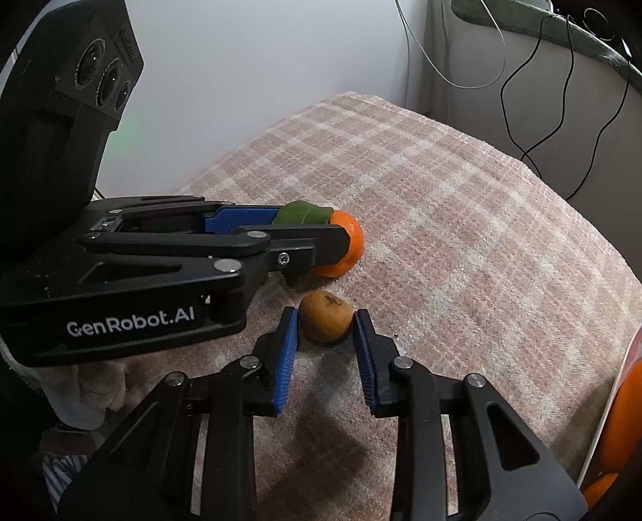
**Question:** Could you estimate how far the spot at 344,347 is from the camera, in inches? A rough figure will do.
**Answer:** ~5 in.

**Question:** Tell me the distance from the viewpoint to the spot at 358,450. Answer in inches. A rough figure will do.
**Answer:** ~3 in.

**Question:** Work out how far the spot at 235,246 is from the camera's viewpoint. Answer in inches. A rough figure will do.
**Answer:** ~3 in.

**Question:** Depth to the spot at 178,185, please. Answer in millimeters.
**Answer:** ~256 mm.

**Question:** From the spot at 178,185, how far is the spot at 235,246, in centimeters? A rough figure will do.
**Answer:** ~25 cm.

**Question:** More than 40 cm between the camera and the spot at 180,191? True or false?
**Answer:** False.

